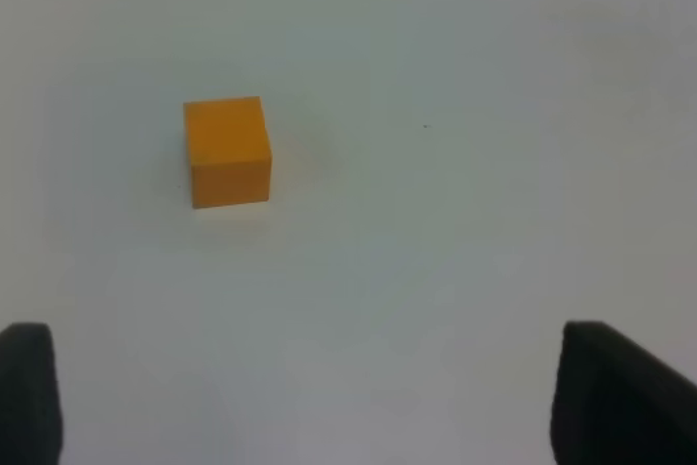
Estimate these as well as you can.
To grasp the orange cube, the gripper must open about 1.6 inches.
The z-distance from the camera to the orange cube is 15.1 inches.
